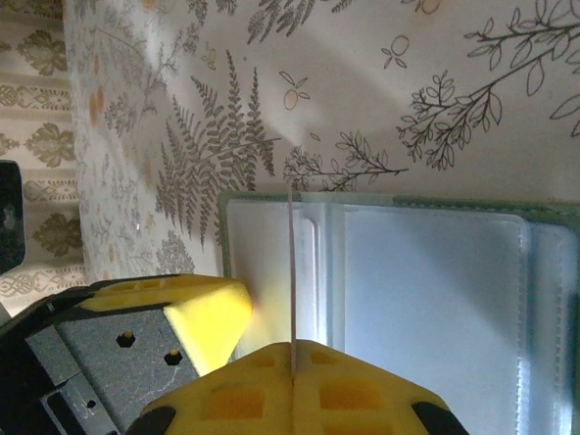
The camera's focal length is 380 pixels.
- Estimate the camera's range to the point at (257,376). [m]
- Roughly 0.073 m.
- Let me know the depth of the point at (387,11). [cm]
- 11.3 cm from the camera.
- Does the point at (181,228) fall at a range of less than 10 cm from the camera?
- nope
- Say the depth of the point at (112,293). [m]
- The depth is 0.155 m.
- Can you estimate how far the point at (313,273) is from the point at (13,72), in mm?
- 634 mm or so.
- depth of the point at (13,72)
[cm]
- It's roughly 55.9 cm from the lens.
